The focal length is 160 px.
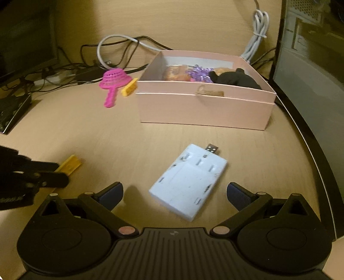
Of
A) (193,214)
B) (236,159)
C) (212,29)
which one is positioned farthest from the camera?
(212,29)

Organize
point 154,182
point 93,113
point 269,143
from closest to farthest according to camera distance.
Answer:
1. point 154,182
2. point 269,143
3. point 93,113

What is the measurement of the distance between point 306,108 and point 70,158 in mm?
351

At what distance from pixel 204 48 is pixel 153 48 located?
5.33 inches

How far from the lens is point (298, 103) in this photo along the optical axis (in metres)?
0.210

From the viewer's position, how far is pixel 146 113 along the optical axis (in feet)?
0.770

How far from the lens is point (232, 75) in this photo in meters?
0.229

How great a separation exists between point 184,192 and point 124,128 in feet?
0.474

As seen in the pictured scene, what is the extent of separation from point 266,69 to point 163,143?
0.363 m

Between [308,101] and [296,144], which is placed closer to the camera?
[308,101]

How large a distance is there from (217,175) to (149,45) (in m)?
0.390

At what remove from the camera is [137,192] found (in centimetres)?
16.4

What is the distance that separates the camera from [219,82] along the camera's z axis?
241 mm

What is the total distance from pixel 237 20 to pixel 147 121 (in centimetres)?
35.2

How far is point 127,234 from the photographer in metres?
0.054

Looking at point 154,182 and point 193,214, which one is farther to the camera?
point 154,182

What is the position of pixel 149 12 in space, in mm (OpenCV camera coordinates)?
(-67, -347, 316)

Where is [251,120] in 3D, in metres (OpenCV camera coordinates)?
(0.118, -0.037, 0.225)

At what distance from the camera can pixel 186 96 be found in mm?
208

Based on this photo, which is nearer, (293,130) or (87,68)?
(293,130)

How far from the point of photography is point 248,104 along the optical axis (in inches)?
8.12

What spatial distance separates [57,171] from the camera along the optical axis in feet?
0.510

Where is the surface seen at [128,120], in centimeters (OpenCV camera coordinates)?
(-7.5, -4.0, 25.4)
